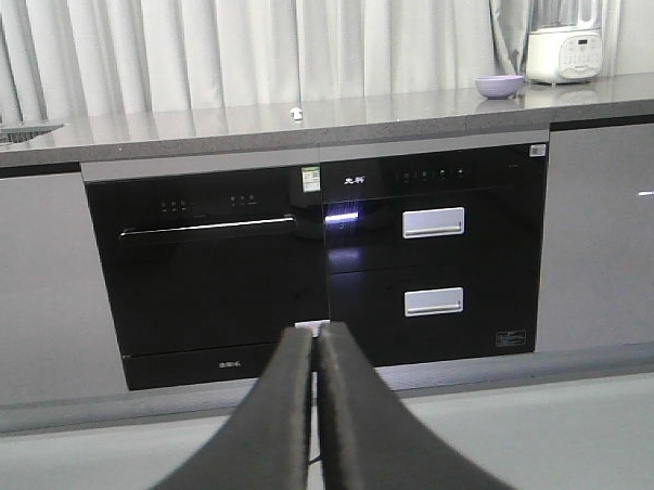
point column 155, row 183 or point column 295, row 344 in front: point column 295, row 344
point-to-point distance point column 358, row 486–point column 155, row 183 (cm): 134
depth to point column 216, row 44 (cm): 182
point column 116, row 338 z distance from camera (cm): 147
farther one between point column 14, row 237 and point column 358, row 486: point column 14, row 237
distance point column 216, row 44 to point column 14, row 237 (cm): 91
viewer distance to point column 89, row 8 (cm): 174
